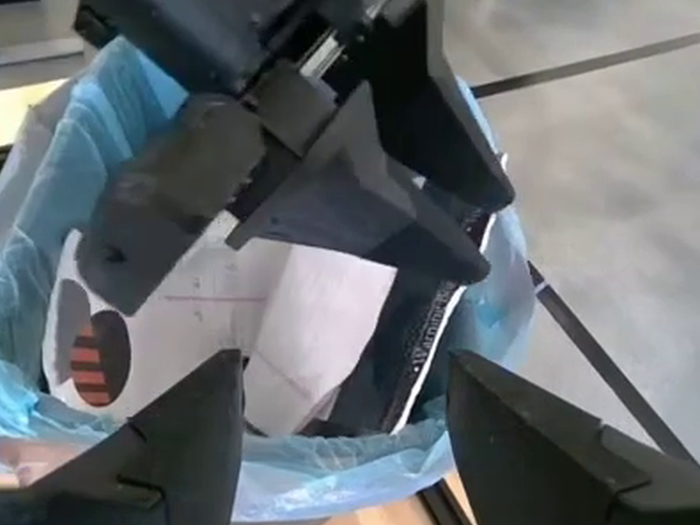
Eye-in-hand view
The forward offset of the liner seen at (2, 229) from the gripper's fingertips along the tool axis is 13.1 centimetres.
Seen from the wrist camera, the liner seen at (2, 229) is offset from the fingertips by 13.4 centimetres left.
